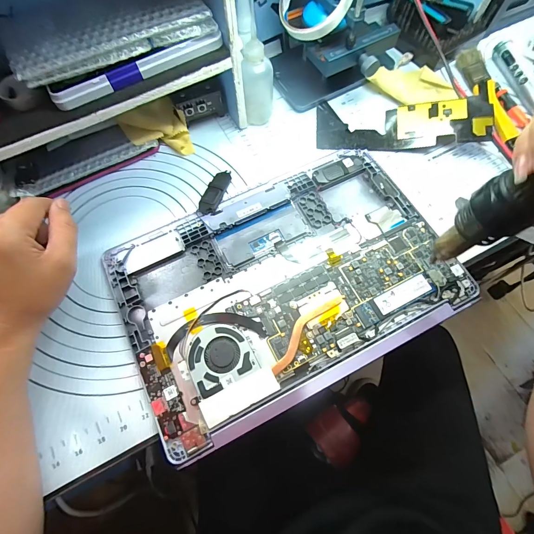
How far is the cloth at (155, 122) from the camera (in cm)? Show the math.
Endpoints: (117, 124), (186, 124)
Real size ≈ 8.4 cm
Size in pixels = 186 - 117 = 69 px
Focal length ≈ 310 px
Distance from the camera = focal length × real size / size in pixels = 310 × 8.4 / 69 = 37.7 cm
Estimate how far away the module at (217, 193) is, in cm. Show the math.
Endpoints: (227, 171), (202, 215)
Real size ≈ 5.8 cm
Size in pixels = √((227 - 202)² + (215 - 171)²) = 51 px
Distance from the camera = focal length × real size / size in pixels = 310 × 5.8 / 51 = 35.3 cm
